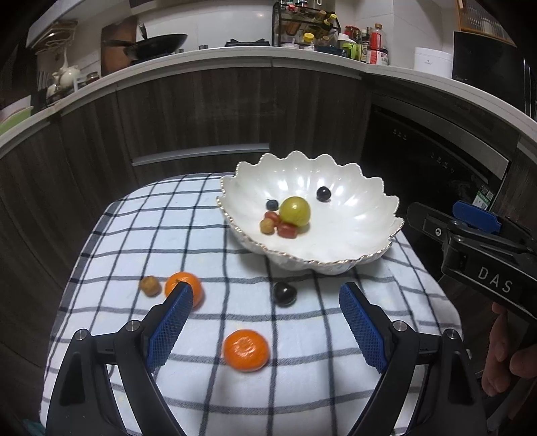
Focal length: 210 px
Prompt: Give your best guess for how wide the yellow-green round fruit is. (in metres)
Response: 0.046

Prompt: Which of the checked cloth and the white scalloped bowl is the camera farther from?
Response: white scalloped bowl

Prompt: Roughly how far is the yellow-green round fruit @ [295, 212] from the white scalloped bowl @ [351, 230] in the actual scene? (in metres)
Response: 0.106

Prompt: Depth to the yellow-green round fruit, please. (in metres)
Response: 0.293

